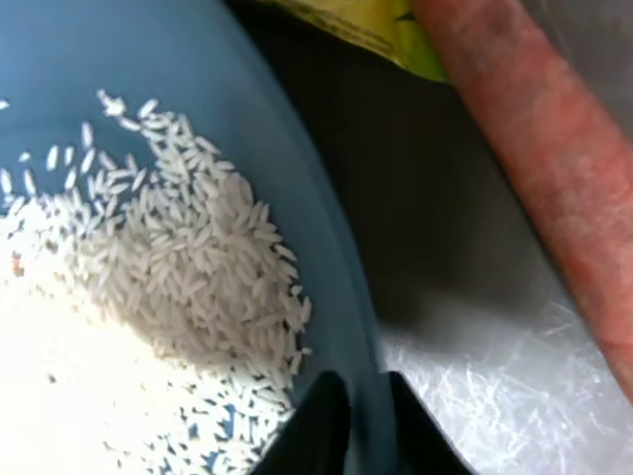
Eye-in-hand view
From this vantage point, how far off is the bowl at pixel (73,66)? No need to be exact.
11 centimetres

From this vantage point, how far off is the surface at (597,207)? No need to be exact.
8 centimetres

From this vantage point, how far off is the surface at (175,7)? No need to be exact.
10 centimetres

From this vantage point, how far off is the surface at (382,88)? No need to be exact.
11 centimetres

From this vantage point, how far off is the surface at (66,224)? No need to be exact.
12 centimetres

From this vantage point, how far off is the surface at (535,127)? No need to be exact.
8 centimetres

